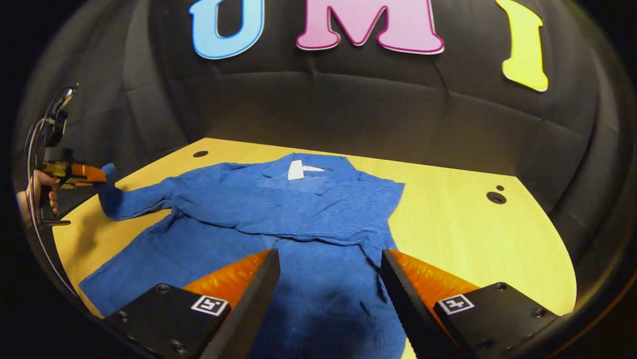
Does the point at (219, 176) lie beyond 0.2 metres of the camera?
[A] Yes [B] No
[A] Yes
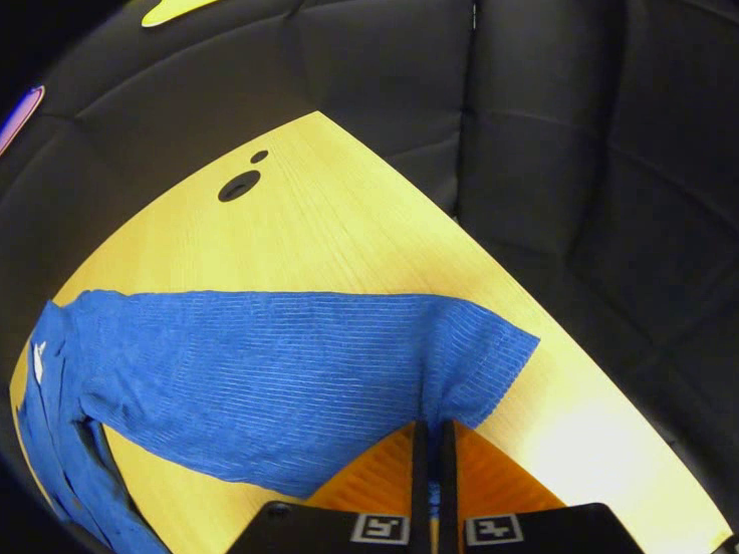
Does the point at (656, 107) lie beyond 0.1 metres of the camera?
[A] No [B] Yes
[B] Yes
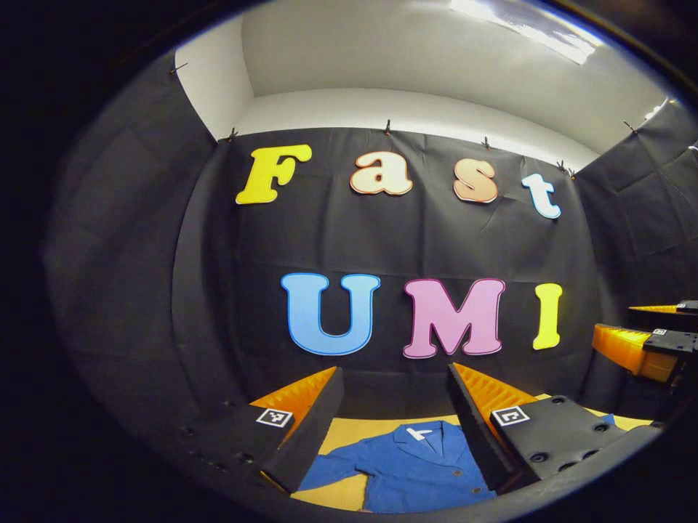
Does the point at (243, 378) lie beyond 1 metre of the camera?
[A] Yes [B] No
[B] No
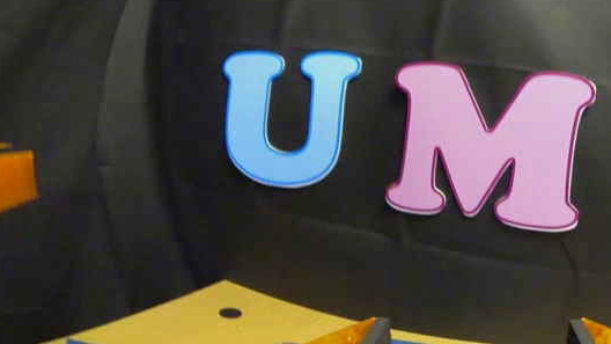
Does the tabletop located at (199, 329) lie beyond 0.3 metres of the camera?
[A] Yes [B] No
[A] Yes
